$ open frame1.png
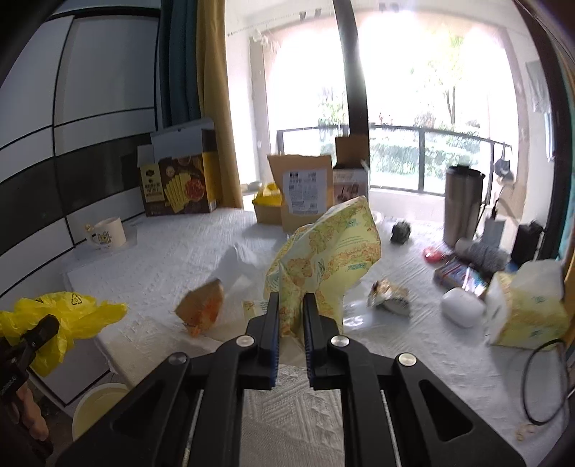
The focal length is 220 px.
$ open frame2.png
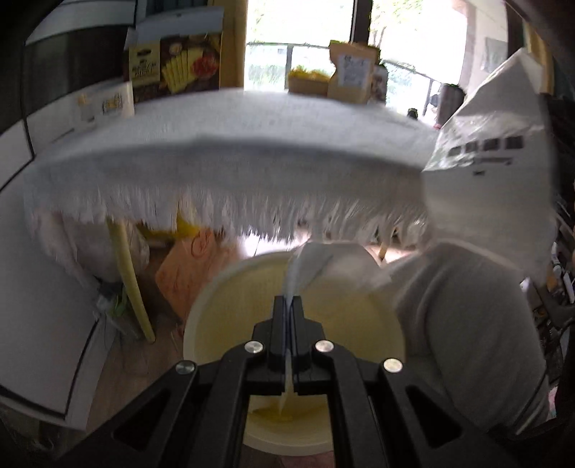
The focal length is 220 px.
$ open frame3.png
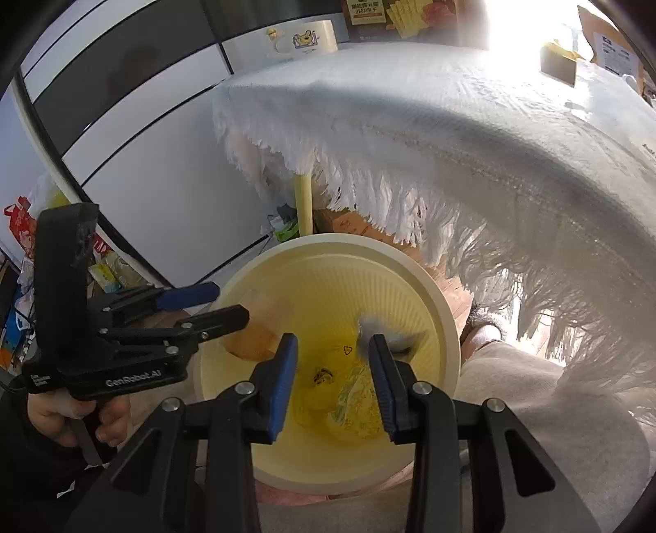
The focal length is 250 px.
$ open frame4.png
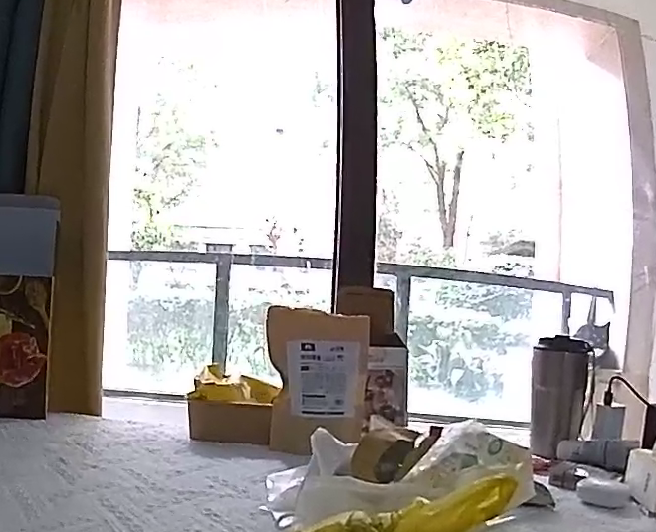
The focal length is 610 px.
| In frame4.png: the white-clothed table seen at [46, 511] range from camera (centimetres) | 43.8 |
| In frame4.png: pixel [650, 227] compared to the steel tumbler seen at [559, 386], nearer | steel tumbler seen at [559, 386] |
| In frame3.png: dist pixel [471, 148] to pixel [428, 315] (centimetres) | 14.3 |
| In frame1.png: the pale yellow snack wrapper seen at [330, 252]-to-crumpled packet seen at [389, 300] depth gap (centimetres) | 10.5 |
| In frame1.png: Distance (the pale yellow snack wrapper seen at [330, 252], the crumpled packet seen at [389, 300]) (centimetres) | 15.4 |
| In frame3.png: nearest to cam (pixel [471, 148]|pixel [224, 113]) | pixel [471, 148] |
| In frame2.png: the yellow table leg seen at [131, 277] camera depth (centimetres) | 48.9 |
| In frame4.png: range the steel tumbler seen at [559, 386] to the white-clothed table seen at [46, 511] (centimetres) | 66.8 |
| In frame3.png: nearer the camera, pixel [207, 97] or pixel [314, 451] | pixel [314, 451] |
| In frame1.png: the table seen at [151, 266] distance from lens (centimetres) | 41.1 |
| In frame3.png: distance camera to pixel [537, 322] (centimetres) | 11.0 |
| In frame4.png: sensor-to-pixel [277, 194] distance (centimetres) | 265.6 |
